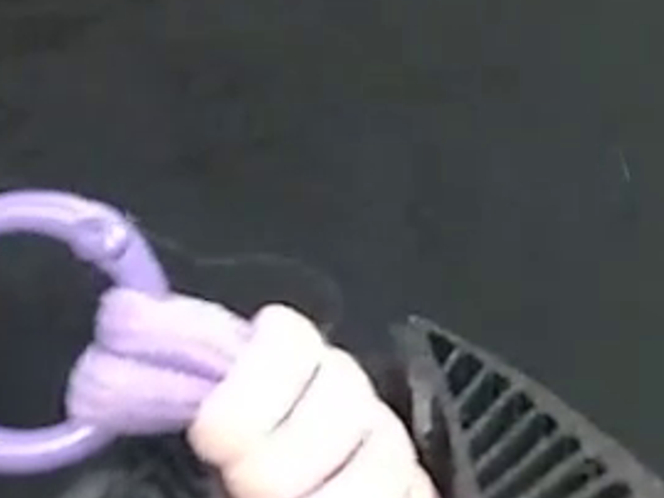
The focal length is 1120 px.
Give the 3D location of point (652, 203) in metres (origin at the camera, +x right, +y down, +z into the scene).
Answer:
(0.113, -0.016, 0.384)

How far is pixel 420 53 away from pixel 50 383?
0.494 feet

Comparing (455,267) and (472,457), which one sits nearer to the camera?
(472,457)

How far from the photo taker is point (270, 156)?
339 mm

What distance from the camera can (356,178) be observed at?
347mm

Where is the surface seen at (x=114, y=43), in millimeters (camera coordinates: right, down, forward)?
(-61, -59, 327)

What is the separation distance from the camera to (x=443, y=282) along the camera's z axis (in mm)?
353

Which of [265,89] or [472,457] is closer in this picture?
[472,457]

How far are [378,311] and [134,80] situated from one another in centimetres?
9.9

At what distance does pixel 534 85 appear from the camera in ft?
1.223

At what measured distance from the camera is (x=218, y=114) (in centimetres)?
33.5

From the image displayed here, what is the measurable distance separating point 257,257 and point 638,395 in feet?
0.457

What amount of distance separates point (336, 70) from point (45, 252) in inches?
4.03

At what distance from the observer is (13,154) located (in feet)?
1.032

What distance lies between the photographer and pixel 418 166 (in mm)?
355

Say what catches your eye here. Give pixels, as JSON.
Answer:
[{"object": "pull-cord", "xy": [314, 469]}]

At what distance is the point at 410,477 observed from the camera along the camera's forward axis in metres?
0.116
